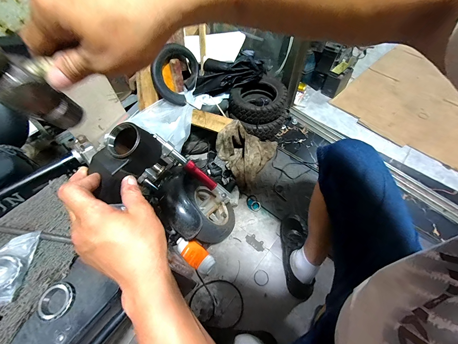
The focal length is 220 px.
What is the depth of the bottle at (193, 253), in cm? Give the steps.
Endpoints: (177, 239), (211, 270)
True size ≈ 16.6 cm
Size in pixels = √((211 - 177)² + (270 - 239)²) = 46 px
Distance = focal length × true size / size in pixels = 220 × 16.6 / 46 = 79.4 cm
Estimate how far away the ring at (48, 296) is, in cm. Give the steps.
Endpoints: (39, 318), (72, 286)
True size ≈ 6.0 cm
Size in pixels = √((72 - 39)² + (318 - 286)²) = 46 px
Distance = focal length × true size / size in pixels = 220 × 6.0 / 46 = 28.7 cm
